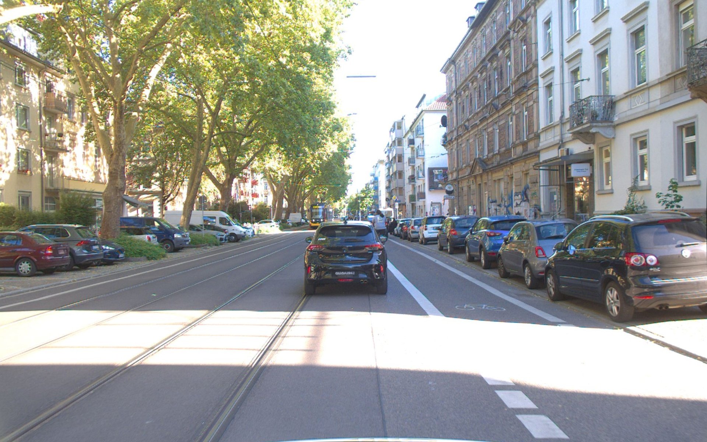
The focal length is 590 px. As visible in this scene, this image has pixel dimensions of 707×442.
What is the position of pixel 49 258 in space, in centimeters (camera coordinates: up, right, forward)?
(-126, -1014, 1948)

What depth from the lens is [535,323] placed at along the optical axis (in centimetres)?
892

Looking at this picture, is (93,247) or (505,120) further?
(505,120)

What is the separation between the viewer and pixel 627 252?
29.8 ft

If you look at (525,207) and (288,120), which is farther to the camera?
(288,120)

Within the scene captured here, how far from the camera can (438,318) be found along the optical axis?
9.45m

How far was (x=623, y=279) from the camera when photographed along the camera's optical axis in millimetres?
9038

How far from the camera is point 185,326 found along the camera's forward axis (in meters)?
8.82

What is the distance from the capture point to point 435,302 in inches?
438

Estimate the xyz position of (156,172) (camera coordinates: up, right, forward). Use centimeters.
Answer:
(481, -2267, 6641)

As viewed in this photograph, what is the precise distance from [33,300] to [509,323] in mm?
10660

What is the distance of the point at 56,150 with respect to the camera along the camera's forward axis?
4295 centimetres

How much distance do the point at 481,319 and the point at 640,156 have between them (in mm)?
15428

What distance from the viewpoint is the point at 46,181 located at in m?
43.0

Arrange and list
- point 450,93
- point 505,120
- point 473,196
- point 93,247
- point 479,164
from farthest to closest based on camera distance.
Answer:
point 450,93, point 473,196, point 479,164, point 505,120, point 93,247

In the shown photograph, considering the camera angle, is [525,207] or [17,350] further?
[525,207]

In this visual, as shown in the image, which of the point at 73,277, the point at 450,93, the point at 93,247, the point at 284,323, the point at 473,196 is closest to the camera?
the point at 284,323

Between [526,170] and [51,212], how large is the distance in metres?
34.0

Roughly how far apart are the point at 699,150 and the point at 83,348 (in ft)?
57.3

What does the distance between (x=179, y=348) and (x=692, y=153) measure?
17.7 m

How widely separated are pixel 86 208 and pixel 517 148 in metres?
28.8

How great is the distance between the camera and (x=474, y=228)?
20.2 metres

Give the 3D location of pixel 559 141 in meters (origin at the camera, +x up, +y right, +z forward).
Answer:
(3.47, 9.60, 28.59)
